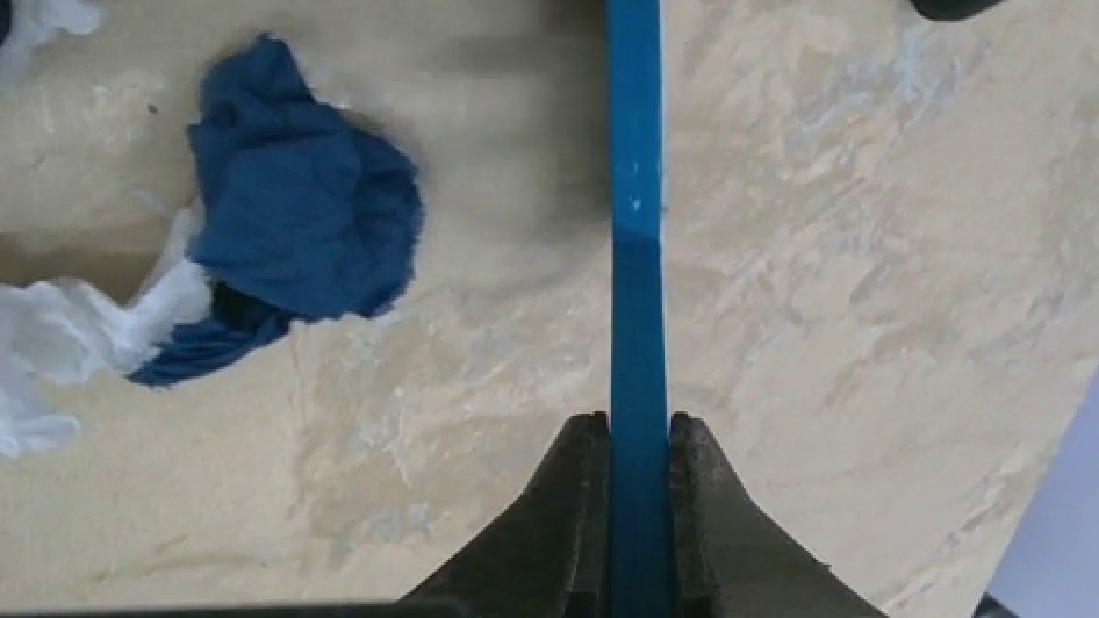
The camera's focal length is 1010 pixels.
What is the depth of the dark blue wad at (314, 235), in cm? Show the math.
True size ≈ 4.0 cm
Opposite edges: (206, 210), (411, 258)
Size in the image = √((411 - 206)² + (258 - 210)²) = 211 px
Distance = focal length · true size / size in the image = 1010 · 4.0 / 211 = 19.1 cm
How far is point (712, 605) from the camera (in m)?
0.082
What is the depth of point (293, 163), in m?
0.175
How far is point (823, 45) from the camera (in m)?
0.261
